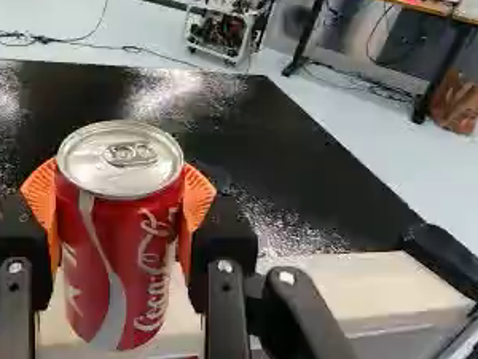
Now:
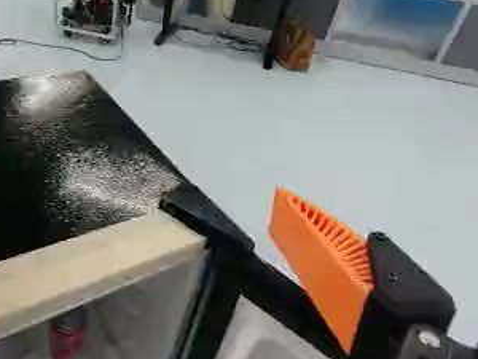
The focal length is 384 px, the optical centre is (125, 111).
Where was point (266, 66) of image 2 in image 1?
[417, 120]
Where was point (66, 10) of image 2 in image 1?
[194, 27]
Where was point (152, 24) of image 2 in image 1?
[281, 54]
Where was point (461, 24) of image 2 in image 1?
out of view
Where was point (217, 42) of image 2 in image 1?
[355, 84]
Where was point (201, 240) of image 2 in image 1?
[467, 303]
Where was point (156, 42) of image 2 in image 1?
[285, 73]
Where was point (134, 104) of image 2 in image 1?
hidden
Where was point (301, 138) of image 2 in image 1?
[458, 211]
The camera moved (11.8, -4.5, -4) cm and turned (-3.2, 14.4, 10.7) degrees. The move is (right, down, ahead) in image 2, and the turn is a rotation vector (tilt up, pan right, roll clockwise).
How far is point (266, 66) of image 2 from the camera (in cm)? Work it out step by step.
Match in image 1: (417, 120)
Lens distortion: small
Corrected for the turn = (417, 120) rotated by (3.2, -14.4, -10.7) degrees = (283, 60)
Shift in x = 283 - 266 = 17 px
Pixels from centre = 283 - 125 = 158 px
Depth = (focal length * move right - pixels from centre * move ahead) / shift = (384 * 11.8 - 158 * (-4)) / 17 = (4531.2 - (-632)) / 17 = 5163.2 / 17 = 303.7 cm
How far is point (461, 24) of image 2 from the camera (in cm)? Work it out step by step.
Match in image 1: out of view, so can't triangulate
Depth by eye ~ 307.6 cm
